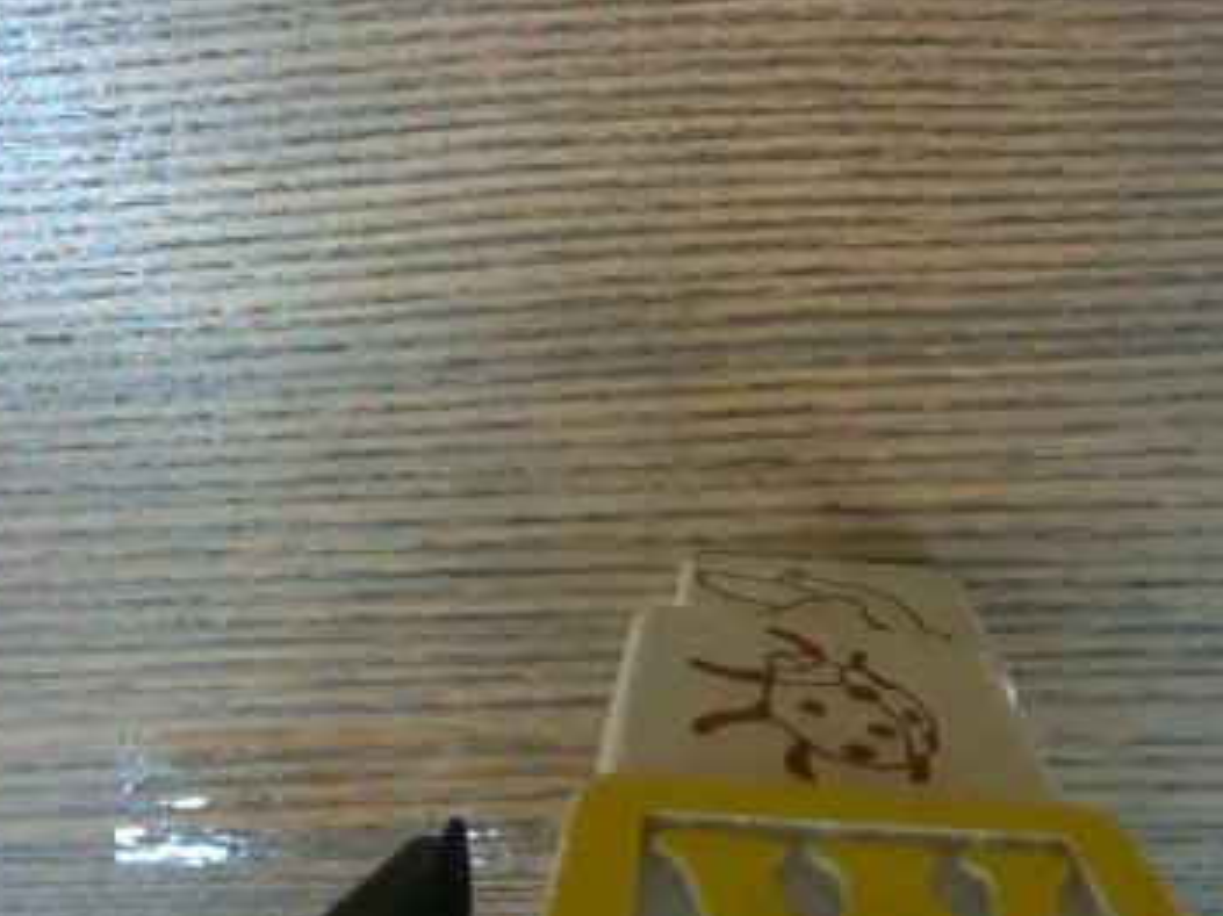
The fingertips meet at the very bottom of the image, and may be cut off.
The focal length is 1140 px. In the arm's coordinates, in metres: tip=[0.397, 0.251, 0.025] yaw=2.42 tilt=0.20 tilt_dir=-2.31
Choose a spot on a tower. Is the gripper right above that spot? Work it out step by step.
Tower: pixel (813, 896)
Spot straight below the gripper: (717, 716)
Offset right in the picture ≈ 0.005 m
Offset up in the picture ≈ 0.017 m (as if seen from straight overhead; perspective puts the point's pixel below the landing spot)
Picture right, in the arm's axes = (cos(yaw), sin(yaw)) = (cos(2.42), sin(2.42)) = (-0.751, 0.661)
Picture up, in the arm's axes = (-sin(yaw), cos(yaw)) = (-0.661, -0.751)
Move = offset right × picture right + offset up × picture up = 0.005 × (-0.751, 0.661) + 0.017 × (-0.661, -0.751) = (-0.015, -0.009) m
Target = tip + move = (0.397, 0.251) + (-0.015, -0.009) = (0.382, 0.242) m
Length of the move = √((-0.015)² + (-0.009)²) = 0.017 m
Lined up (within 0.02 m)? 0.017 < 0.02, so yes
